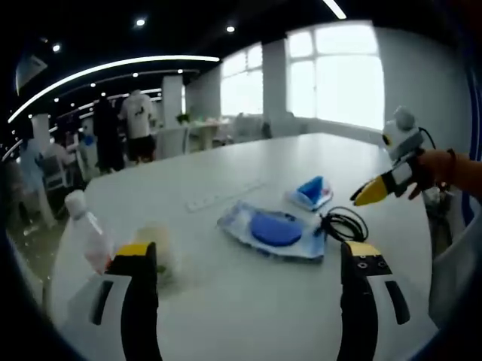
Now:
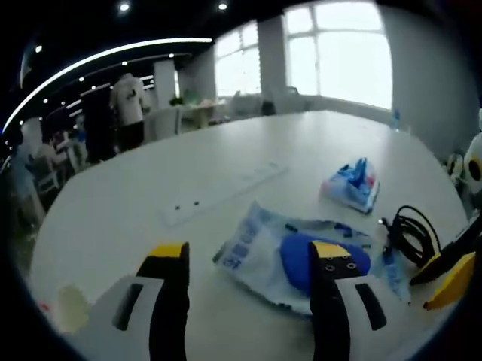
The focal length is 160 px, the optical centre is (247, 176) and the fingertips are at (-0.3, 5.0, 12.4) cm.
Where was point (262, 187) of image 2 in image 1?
[248, 194]
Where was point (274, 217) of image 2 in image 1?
[249, 207]
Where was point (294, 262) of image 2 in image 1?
[256, 227]
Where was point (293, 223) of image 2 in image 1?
[260, 211]
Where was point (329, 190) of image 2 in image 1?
[288, 195]
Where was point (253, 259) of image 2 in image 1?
[236, 224]
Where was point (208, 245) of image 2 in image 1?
[213, 218]
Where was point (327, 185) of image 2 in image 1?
[288, 192]
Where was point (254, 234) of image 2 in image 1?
[238, 213]
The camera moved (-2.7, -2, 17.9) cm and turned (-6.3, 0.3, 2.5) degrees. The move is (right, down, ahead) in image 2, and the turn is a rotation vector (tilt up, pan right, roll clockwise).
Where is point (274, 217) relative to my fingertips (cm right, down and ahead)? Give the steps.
Match in image 1: (249, 207)
Lens distortion: small
With the camera's turn undone = (249, 207) rotated by (6.3, -0.3, -2.5) degrees = (249, 189)
Shift in y = 189 - 217 = -28 px
Pixels from centre = 189 - 176 = 13 px
Depth = (focal length * move down - pixels from centre * move ahead) / shift = (160 * (-2) - 13 * 17.9) / (-28) = (-320 - 232.7) / (-28) = -552.7 / (-28) = 19.7 cm
Right of the camera ≈ 3.5 cm
Down from the camera ≈ 5.3 cm
From the fingertips = (right, down, depth) - fingertips = (3.5, 5.3, 19.7) - (-0.3, 5.0, 12.4) = (3.8, 0.3, 7.3) cm
Between the fingers? no
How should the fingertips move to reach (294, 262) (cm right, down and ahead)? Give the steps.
Match in image 1: (256, 227)
Lens distortion: too large to triangulate
Depth ≈ 13.6 cm
Right of the camera ≈ 4.7 cm
Down from the camera ≈ 8.6 cm
From the fingertips = (right, down, depth) - fingertips = (4.7, 8.6, 13.6) - (-0.3, 5.0, 12.4) = (5.0, 3.6, 1.2) cm
Between the fingers? no
